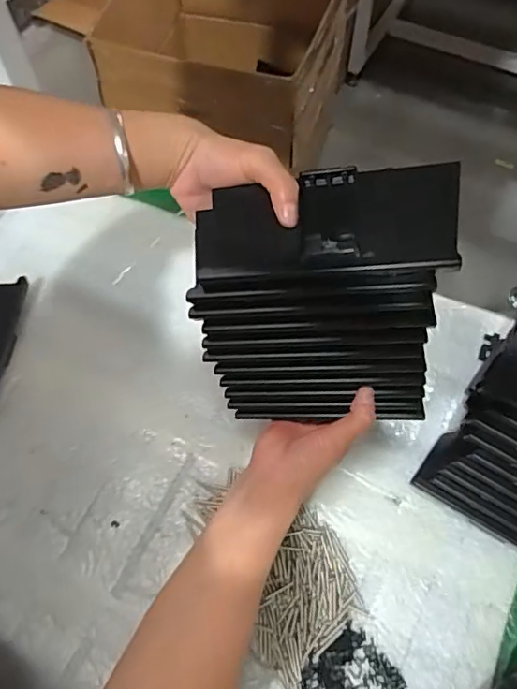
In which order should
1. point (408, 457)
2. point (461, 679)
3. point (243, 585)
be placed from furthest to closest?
point (408, 457) → point (461, 679) → point (243, 585)

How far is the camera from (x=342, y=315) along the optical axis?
0.38m

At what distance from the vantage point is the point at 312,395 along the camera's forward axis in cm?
45.7

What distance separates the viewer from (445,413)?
56.1 cm

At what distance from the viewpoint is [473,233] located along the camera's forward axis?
158.3cm

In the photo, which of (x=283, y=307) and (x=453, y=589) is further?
(x=453, y=589)

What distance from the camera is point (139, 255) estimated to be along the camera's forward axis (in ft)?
2.23

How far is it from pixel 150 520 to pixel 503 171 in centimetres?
180.4

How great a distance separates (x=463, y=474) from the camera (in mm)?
472

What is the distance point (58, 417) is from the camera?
56.6cm

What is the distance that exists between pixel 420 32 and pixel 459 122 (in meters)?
0.41

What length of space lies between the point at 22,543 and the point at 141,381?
199 millimetres

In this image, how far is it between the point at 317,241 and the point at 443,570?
33.5 cm

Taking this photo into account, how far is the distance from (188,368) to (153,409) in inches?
2.43

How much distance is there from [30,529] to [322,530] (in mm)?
285

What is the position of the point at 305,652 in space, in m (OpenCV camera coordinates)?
(0.041, 0.268, 0.454)

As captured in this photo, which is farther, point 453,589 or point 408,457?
point 408,457

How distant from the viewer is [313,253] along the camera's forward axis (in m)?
0.36

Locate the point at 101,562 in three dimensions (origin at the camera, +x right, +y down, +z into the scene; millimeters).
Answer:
(-149, 207, 499)

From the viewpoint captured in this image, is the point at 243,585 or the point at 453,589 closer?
the point at 243,585

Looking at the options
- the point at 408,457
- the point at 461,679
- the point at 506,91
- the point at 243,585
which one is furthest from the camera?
the point at 506,91

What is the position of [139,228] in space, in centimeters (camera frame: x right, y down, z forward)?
(-15.3, -14.7, 69.6)

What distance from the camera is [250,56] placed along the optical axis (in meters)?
1.78
